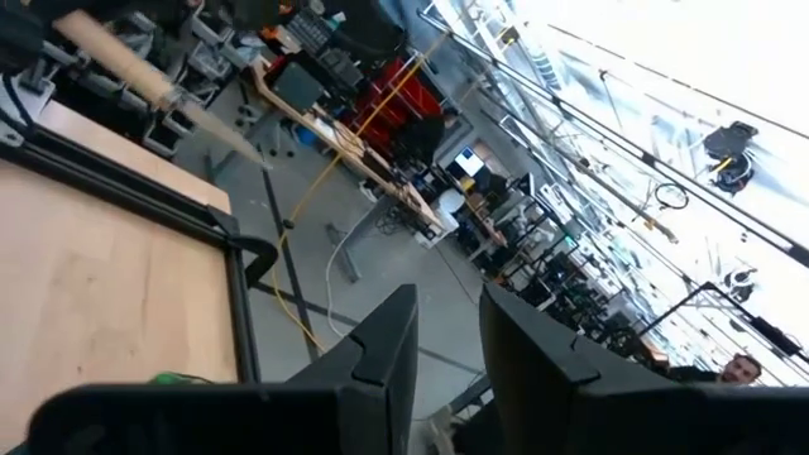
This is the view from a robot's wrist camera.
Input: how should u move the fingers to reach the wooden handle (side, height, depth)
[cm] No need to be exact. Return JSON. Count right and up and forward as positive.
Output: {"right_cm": -21, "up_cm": 9, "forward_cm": 17}
